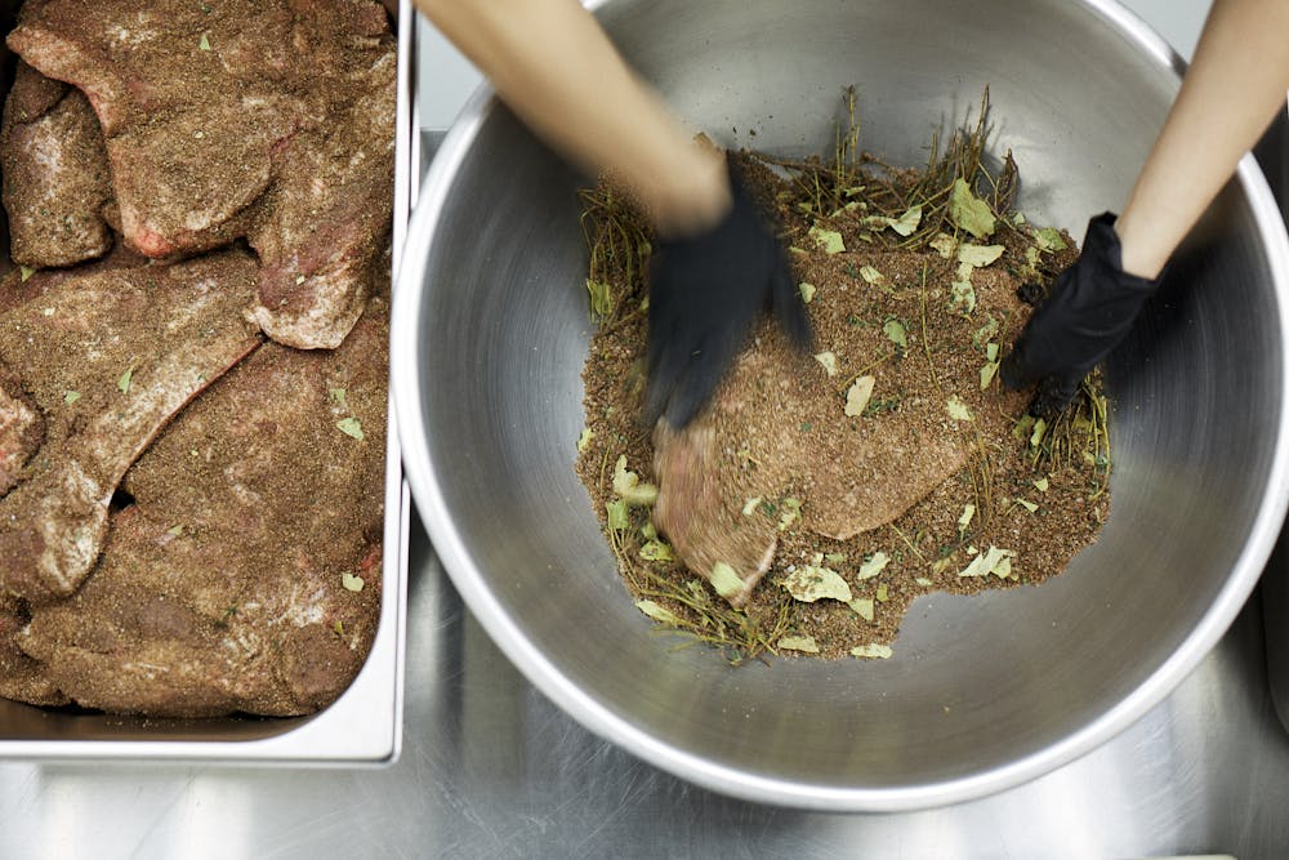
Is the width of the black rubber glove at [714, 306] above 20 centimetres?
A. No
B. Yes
A
